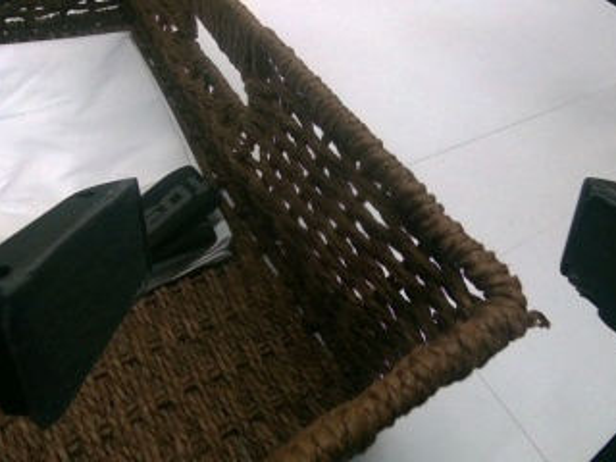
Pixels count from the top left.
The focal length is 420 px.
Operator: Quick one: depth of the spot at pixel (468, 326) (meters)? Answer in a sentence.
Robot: The z-distance from the camera to the spot at pixel (468, 326) is 0.095 m.
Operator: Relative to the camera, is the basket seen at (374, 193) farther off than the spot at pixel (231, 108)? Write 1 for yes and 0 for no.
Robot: 0
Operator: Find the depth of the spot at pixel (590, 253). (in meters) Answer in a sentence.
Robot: The spot at pixel (590, 253) lies at roughly 0.078 m from the camera.
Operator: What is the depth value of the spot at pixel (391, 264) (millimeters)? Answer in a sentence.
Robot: Seen from the camera, the spot at pixel (391, 264) lies at a depth of 140 mm.
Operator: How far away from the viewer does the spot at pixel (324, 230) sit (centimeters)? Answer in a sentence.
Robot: Looking through the camera, the spot at pixel (324, 230) is about 16.8 cm away.
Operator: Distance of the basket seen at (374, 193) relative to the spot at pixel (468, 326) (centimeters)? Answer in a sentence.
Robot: The Euclidean distance from the spot at pixel (468, 326) to the basket seen at (374, 193) measures 5.6 cm.
